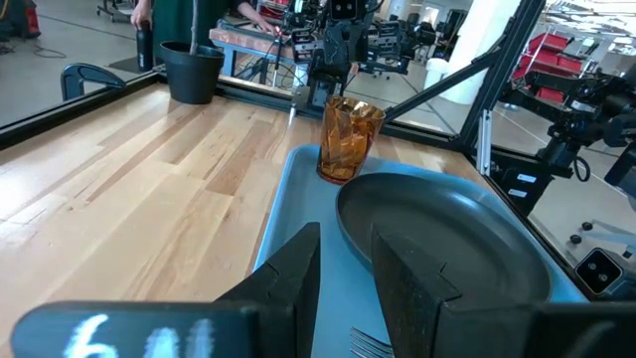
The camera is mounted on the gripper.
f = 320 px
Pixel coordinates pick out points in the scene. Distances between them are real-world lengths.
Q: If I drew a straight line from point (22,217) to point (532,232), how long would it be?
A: 63.2 centimetres.
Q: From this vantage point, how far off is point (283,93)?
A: 78.9 centimetres.
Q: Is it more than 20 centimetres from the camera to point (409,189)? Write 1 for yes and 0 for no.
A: 1
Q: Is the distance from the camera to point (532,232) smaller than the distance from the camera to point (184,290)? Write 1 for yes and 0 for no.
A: 0
